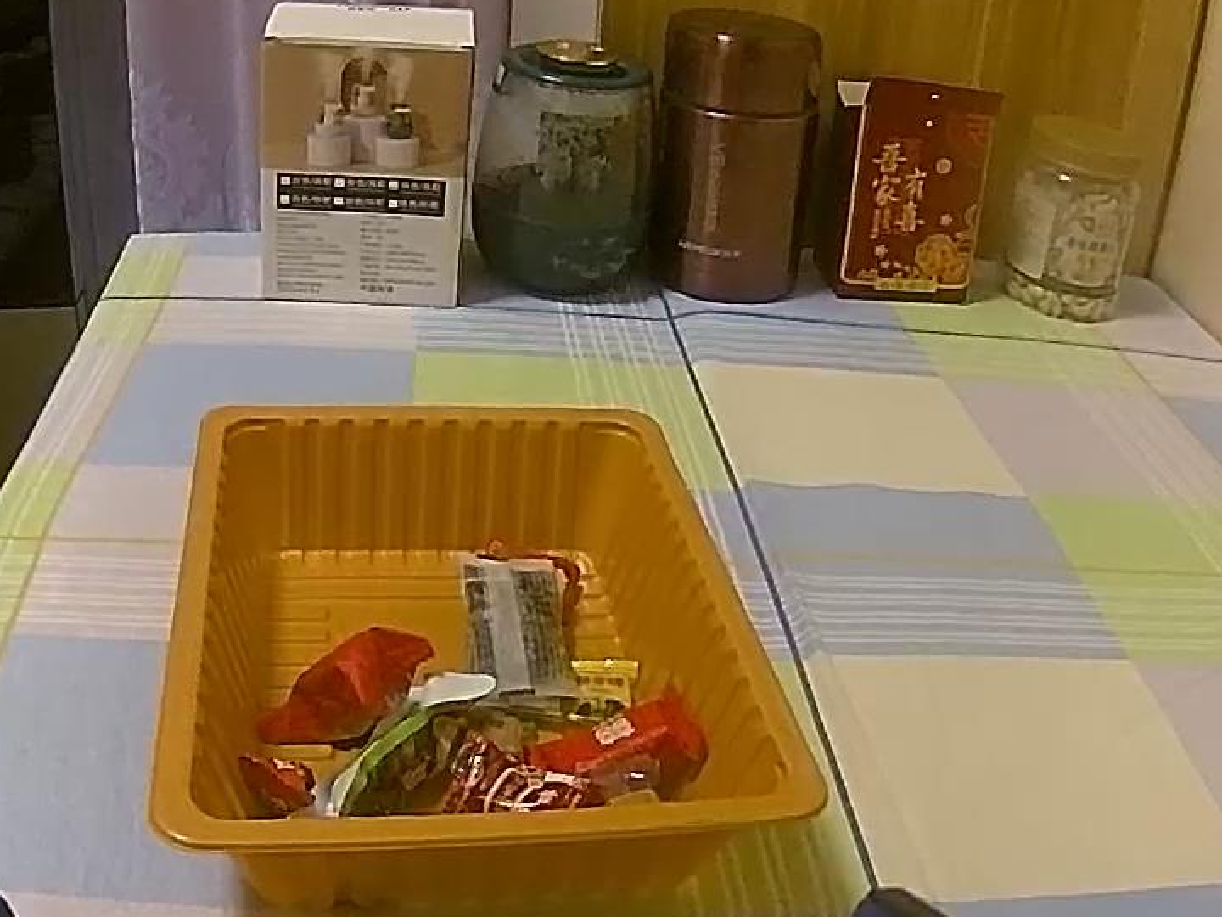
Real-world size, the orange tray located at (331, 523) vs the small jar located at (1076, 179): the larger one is the orange tray.
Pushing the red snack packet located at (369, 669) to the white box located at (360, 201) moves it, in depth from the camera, farther
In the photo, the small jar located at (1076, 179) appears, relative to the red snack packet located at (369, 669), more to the right.
